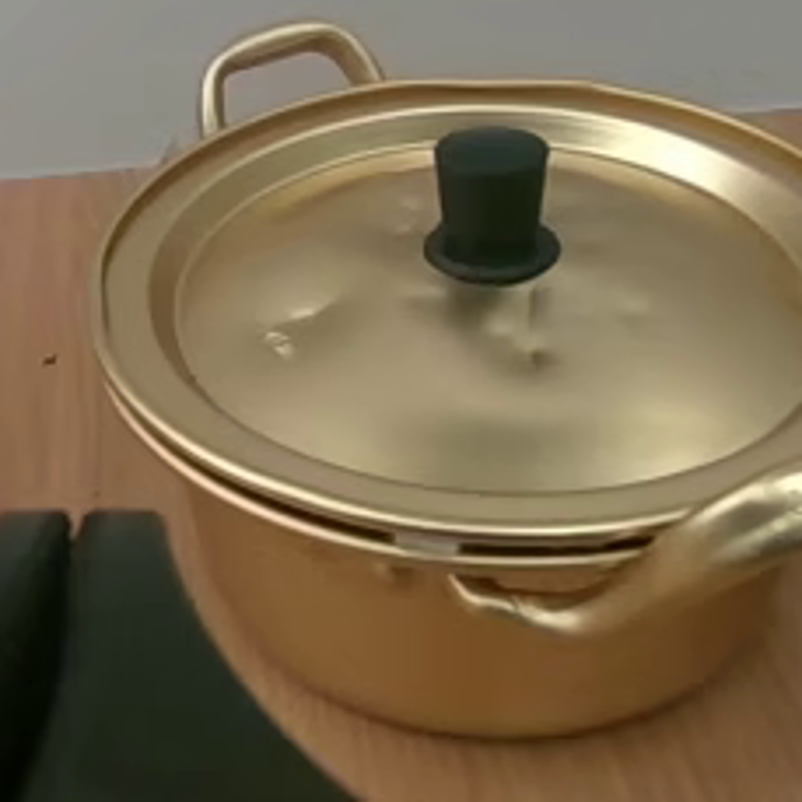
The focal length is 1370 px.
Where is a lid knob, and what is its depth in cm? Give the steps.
Position in the image: (488, 201)
Edges: (492, 127), (492, 285)
Size in the image = 285 - 127 = 158 px
Actual size: about 3.2 cm
Distance = focal length * actual size / size in the image = 1370 * 3.2 / 158 = 27.7 cm
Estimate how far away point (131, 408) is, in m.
0.259
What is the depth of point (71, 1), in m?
0.467
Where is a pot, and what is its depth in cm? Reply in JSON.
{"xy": [453, 621], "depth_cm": 24.2}
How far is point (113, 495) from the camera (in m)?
0.345
